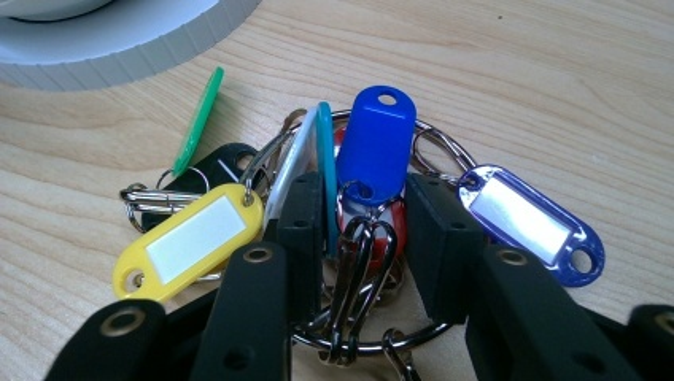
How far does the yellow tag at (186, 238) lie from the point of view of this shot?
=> As far as I can tell, the yellow tag at (186, 238) is 0.09 m from the camera.
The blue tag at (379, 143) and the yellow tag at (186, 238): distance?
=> The actual distance between the blue tag at (379, 143) and the yellow tag at (186, 238) is close to 0.06 m.
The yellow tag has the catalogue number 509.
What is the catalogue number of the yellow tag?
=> 509
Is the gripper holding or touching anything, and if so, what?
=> The gripper's black jaws are around a bunch of plastic tags on a metal ring, though it isn't clear whether they are squeezing it.
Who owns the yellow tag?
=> I can't tell from the photo.
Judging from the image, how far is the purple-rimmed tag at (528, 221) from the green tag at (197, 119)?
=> The distance from the purple-rimmed tag at (528, 221) to the green tag at (197, 119) is 0.12 m.
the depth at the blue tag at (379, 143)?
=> The distance between the lens and the blue tag at (379, 143) is 0.09 m.
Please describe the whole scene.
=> A black two-fingered gripper reaches in from the bottom toward a bunch of colourful plastic tags and metal clips on a large ring. They rest on a light wood-grained surface. Part of a round, pale object with a ridged edge shows in the top left corner.
